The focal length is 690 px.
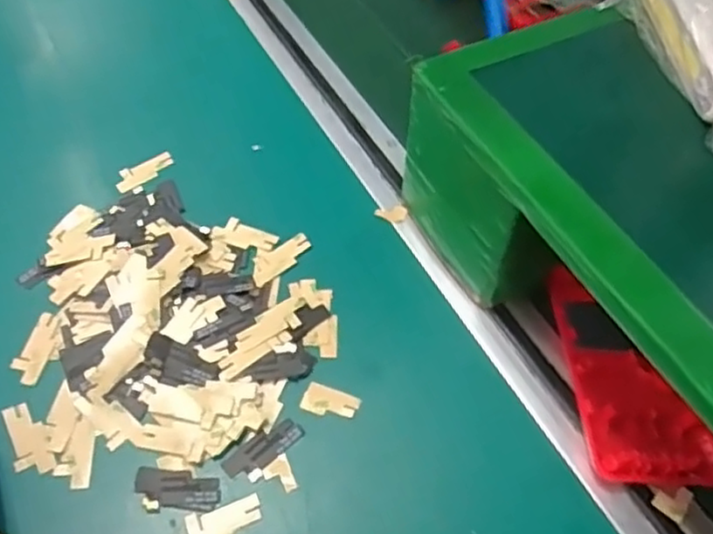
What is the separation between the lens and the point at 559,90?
34.2cm

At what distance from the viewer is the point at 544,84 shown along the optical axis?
1.120 ft

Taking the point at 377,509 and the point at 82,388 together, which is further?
the point at 377,509

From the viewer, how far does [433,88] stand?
1.092ft

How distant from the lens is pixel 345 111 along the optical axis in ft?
1.57

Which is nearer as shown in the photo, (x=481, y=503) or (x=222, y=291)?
(x=222, y=291)

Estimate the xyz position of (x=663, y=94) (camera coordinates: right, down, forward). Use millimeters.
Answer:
(149, -84, 340)

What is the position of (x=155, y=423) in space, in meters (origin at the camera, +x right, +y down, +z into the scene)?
(-0.100, 0.077, 0.342)

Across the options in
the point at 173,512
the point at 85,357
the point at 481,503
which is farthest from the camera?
the point at 481,503

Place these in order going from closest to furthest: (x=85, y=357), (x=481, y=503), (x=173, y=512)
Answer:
(x=173, y=512), (x=85, y=357), (x=481, y=503)

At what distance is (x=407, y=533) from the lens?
0.72 m

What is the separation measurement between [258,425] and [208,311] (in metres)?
0.07

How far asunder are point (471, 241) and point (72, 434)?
8.74 inches

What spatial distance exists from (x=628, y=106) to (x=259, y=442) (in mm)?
244

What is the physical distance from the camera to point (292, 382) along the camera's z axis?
1.173ft

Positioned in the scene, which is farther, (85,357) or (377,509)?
(377,509)

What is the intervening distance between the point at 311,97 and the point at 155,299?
0.20 m

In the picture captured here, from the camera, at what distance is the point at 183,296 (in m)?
0.38

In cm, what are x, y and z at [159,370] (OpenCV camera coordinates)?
(-10.2, 5.3, 35.6)

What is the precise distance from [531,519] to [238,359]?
17.00 inches

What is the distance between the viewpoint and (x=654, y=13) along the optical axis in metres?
0.34

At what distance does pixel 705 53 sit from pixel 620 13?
71 mm

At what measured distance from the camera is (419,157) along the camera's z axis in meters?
0.38
